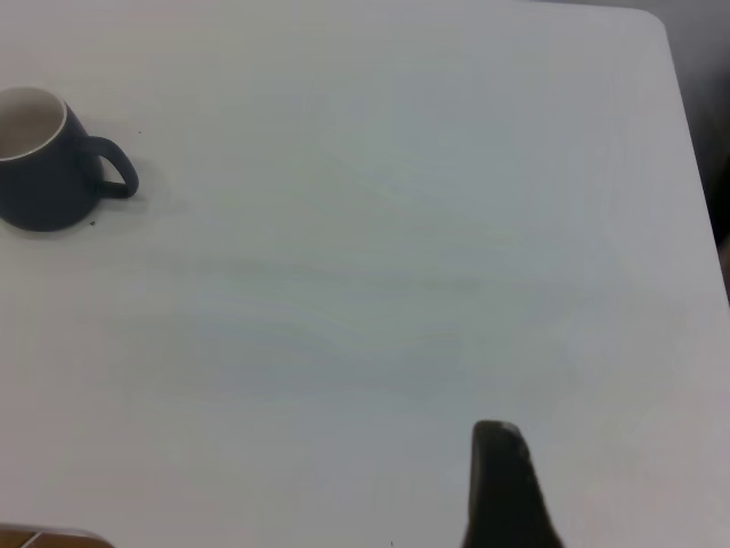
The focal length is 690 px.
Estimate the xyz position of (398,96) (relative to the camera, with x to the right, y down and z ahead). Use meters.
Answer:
(0.038, -0.177, 0.669)

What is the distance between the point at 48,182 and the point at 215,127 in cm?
16.7

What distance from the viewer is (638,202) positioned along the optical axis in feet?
1.977

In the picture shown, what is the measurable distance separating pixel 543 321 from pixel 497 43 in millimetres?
320

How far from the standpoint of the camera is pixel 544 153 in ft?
2.075

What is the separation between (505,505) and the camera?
3.75 inches

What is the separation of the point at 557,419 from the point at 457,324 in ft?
0.328

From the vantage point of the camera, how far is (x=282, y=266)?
0.566 m

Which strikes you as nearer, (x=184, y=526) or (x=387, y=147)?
(x=184, y=526)

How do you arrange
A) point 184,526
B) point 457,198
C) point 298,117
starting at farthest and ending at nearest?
point 298,117, point 457,198, point 184,526

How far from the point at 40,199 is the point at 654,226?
0.498 m

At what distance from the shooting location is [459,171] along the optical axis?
62.0 cm

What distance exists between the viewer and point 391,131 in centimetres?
64.5

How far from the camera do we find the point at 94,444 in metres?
0.486

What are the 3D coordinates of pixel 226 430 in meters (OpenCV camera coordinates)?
(-0.093, 0.107, 0.491)

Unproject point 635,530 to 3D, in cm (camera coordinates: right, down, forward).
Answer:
(18.1, 16.4, 45.8)

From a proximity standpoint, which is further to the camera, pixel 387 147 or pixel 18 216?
pixel 387 147

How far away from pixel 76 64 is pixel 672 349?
599 millimetres

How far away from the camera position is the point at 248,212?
594 mm

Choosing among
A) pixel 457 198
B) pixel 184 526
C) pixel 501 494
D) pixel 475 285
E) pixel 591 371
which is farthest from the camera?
pixel 457 198

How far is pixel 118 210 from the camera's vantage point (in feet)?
1.949

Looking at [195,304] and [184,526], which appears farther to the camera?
[195,304]

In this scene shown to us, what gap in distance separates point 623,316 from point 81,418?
1.347 feet
